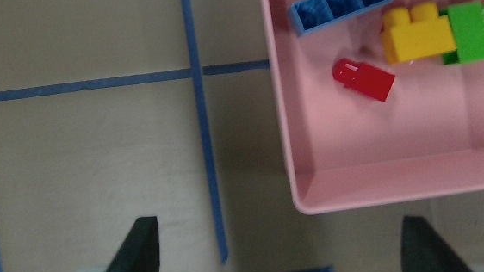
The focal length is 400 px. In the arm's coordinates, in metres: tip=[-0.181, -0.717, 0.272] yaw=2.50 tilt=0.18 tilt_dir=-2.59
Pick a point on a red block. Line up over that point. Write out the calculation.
Red block: pixel (363, 77)
Going straight down, the gripper lands at: (248, 146)
Gap right in the picture ≈ 0.118 m
Gap up in the picture ≈ 0.072 m
Picture right, in the arm's axes = (cos(yaw), sin(yaw)) = (cos(2.50), sin(2.50)) = (-0.801, 0.598)
Picture up, in the arm's axes = (-sin(yaw), cos(yaw)) = (-0.598, -0.801)
Move = gap right · picture right + gap up · picture up = 0.118 · (-0.801, 0.598) + 0.072 · (-0.598, -0.801) = (-0.138, 0.013) m
Goal = tip + move = (-0.181, -0.717) + (-0.138, 0.013) = (-0.319, -0.704) m
Length of the move = √((-0.138)² + 0.013²) = 0.139 m
Lined up before moving (within 0.02 m)? 0.139 ≥ 0.02, so no
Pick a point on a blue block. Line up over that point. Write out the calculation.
Blue block: pixel (323, 9)
Going straight down, the gripper lands at: (248, 146)
Gap right in the picture ≈ 0.075 m
Gap up in the picture ≈ 0.141 m
Picture right, in the arm's axes = (cos(yaw), sin(yaw)) = (cos(2.50), sin(2.50)) = (-0.801, 0.598)
Picture up, in the arm's axes = (-sin(yaw), cos(yaw)) = (-0.598, -0.801)
Move = gap right · picture right + gap up · picture up = 0.075 · (-0.801, 0.598) + 0.141 · (-0.598, -0.801) = (-0.144, -0.068) m
Goal = tip + move = (-0.181, -0.717) + (-0.144, -0.068) = (-0.325, -0.785) m
Length of the move = √((-0.144)² + (-0.068)²) = 0.159 m
Lined up before moving (within 0.02 m)? 0.159 ≥ 0.02, so no
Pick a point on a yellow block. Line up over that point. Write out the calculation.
Yellow block: pixel (415, 34)
Going straight down, the gripper lands at: (248, 146)
Gap right in the picture ≈ 0.172 m
Gap up in the picture ≈ 0.115 m
Picture right, in the arm's axes = (cos(yaw), sin(yaw)) = (cos(2.50), sin(2.50)) = (-0.801, 0.598)
Picture up, in the arm's axes = (-sin(yaw), cos(yaw)) = (-0.598, -0.801)
Move = gap right · picture right + gap up · picture up = 0.172 · (-0.801, 0.598) + 0.115 · (-0.598, -0.801) = (-0.207, 0.011) m
Goal = tip + move = (-0.181, -0.717) + (-0.207, 0.011) = (-0.388, -0.706) m
Length of the move = √((-0.207)² + 0.011²) = 0.207 m
Lined up before moving (within 0.02 m)? 0.207 ≥ 0.02, so no
